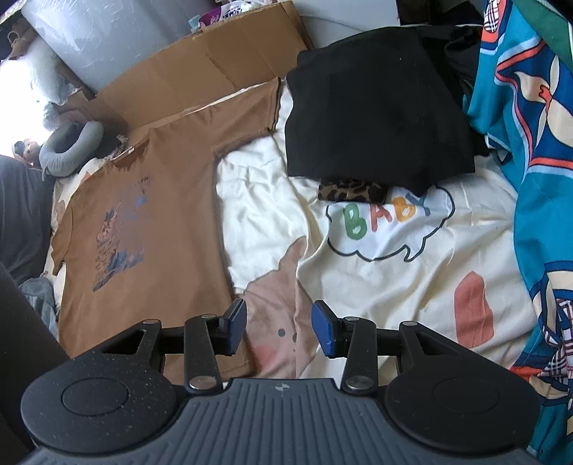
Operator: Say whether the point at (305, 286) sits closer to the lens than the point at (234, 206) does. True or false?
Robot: true
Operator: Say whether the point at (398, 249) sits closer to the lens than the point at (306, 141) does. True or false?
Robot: true
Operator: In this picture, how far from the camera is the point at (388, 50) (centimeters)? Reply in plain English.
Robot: 34.1 cm or so.
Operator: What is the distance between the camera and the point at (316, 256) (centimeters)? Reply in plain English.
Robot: Roughly 33.3 cm from the viewpoint.
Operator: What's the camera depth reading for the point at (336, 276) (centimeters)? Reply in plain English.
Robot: It's 33.1 cm away.
